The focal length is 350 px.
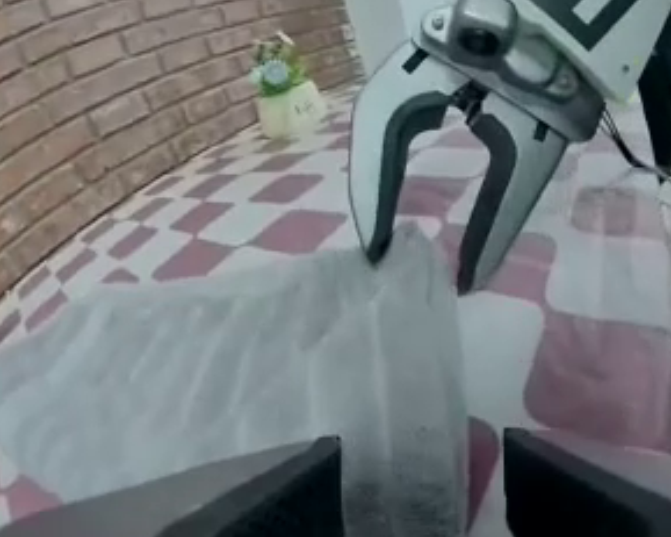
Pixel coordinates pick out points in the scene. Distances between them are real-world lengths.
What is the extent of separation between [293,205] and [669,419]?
34.8 centimetres

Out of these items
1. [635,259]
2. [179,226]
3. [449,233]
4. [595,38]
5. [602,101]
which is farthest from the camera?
[179,226]

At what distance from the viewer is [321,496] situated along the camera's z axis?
0.095m

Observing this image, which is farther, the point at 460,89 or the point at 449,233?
the point at 449,233

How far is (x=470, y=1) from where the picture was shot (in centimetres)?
11.6

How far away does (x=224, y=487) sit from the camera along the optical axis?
0.081 meters

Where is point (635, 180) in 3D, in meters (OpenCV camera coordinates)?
(0.240, -0.073, 0.215)

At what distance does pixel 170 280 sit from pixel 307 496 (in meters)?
0.281

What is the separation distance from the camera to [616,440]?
0.329ft

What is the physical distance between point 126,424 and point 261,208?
0.253 meters

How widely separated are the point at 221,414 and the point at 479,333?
144 millimetres

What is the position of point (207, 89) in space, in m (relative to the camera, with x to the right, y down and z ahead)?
(-0.303, -0.398, 0.752)

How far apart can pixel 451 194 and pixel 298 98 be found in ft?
1.437

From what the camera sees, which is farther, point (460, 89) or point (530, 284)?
point (530, 284)

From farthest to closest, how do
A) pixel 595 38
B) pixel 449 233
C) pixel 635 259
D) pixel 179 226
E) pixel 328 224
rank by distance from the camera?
pixel 179 226, pixel 328 224, pixel 449 233, pixel 635 259, pixel 595 38

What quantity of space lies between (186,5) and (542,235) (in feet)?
2.817

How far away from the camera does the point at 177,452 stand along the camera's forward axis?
176mm

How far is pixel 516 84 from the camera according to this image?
0.138 metres

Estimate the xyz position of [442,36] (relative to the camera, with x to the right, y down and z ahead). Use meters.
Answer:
(0.045, -0.108, 0.138)

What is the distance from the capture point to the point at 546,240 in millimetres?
201

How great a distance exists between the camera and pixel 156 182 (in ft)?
2.264

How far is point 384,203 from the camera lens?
0.177 metres

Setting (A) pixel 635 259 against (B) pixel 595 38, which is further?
(A) pixel 635 259
